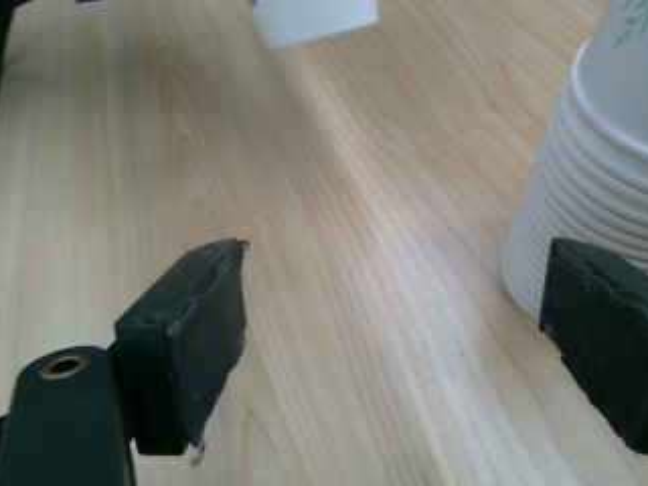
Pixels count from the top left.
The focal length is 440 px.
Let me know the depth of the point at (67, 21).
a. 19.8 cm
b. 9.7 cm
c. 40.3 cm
c
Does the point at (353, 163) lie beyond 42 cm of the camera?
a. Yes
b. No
b
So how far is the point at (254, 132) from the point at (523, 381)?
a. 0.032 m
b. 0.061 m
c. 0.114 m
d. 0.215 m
d
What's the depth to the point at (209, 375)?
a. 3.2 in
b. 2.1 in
a
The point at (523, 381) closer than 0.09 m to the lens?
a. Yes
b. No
b
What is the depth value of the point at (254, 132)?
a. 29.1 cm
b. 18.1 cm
a
